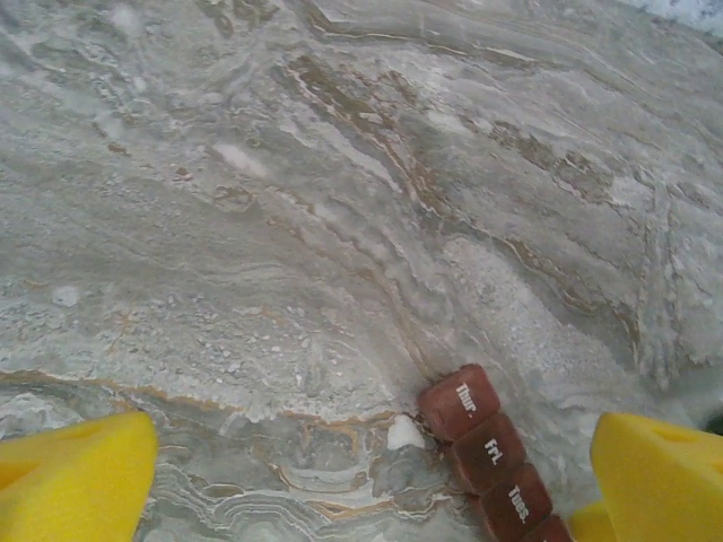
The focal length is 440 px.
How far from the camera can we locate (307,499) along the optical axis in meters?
0.211

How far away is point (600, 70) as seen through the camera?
0.424m

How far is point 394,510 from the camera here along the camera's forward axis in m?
0.223

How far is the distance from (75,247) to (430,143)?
0.227m

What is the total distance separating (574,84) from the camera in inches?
15.75

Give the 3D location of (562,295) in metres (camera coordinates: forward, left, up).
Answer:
(0.310, -0.137, -0.017)

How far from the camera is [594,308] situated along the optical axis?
31.7 centimetres

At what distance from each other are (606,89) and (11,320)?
48.4cm

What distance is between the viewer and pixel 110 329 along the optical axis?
0.205m

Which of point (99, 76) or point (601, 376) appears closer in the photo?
point (99, 76)

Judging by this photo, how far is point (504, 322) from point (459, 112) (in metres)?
0.162

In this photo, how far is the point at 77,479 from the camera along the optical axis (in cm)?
6.9

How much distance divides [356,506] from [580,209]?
272 millimetres

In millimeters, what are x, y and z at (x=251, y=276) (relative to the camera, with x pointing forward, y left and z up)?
(237, 62, -2)

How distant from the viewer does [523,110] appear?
362 millimetres

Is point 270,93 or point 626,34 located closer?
point 270,93

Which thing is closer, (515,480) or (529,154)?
(515,480)

